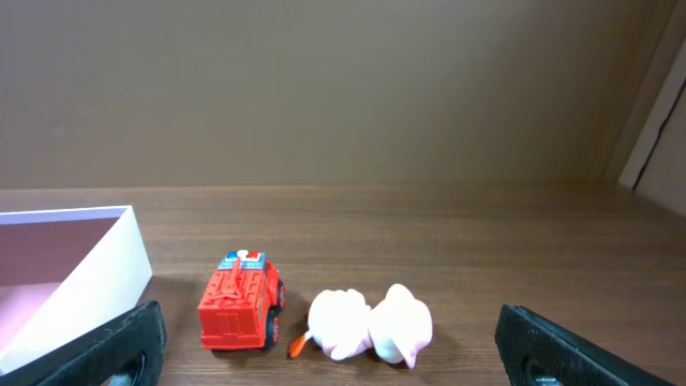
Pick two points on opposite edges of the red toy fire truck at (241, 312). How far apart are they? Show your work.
Real size ~ 8.5 cm
Edges: (241, 250), (241, 349)
Apparent size = 349 - 250 = 99 px
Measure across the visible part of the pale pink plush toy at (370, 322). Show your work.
Real size ~ 10.7 cm
Edges: (308, 317), (431, 328)
Apparent size = sqrt((431 - 308)**2 + (328 - 317)**2) = 123 px
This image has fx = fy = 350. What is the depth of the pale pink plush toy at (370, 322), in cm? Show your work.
Depth = focal length * real size / apparent size = 350 * 10.7 / 123 = 30.4 cm
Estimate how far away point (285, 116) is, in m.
0.59
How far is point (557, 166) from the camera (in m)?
0.66
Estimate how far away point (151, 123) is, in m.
0.59
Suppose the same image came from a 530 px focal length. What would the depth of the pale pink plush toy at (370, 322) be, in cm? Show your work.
Depth = focal length * real size / apparent size = 530 * 10.7 / 123 = 46.1 cm
